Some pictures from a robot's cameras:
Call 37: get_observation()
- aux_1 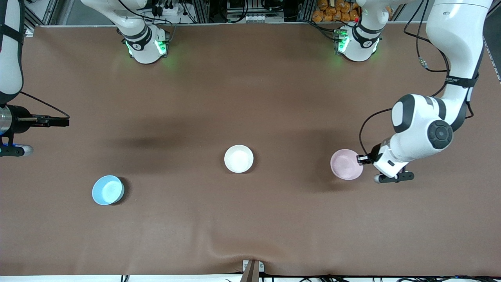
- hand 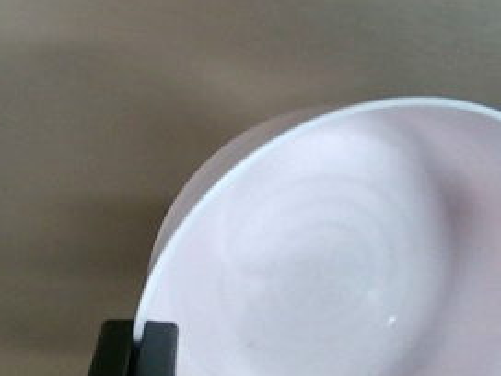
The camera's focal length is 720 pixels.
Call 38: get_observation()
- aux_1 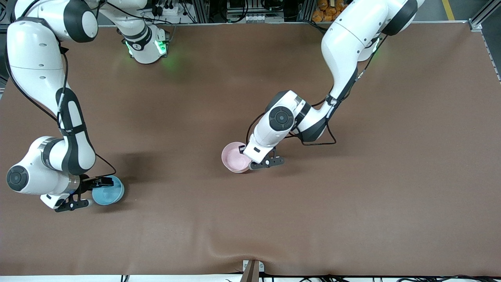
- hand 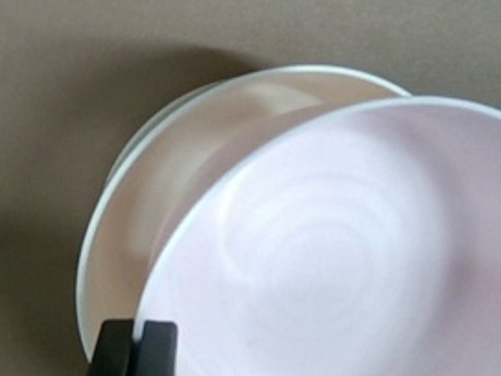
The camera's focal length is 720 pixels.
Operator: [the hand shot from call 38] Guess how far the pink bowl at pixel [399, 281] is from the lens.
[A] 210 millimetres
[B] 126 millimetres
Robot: A
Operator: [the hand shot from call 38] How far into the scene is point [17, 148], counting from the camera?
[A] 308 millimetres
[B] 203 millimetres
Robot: B
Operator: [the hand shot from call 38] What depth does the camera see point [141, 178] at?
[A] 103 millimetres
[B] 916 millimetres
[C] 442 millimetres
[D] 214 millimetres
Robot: D
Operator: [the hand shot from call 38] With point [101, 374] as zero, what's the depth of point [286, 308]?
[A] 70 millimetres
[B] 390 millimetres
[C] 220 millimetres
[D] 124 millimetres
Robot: A
